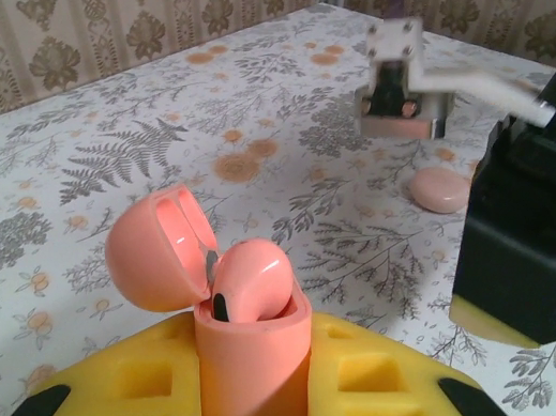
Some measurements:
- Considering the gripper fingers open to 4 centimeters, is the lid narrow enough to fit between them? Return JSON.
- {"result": true}
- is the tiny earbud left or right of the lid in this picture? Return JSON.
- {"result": "right"}
